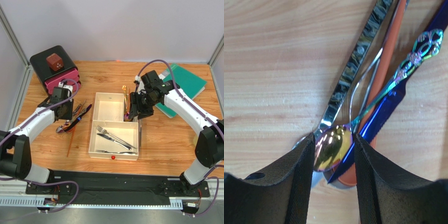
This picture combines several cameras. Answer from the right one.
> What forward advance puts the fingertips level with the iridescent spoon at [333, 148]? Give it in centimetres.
1.9
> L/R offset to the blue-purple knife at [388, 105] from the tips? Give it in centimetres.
4.9 right
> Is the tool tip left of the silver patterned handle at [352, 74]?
Yes
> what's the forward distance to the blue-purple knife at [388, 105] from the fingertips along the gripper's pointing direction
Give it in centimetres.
4.5
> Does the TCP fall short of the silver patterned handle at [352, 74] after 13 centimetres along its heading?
No
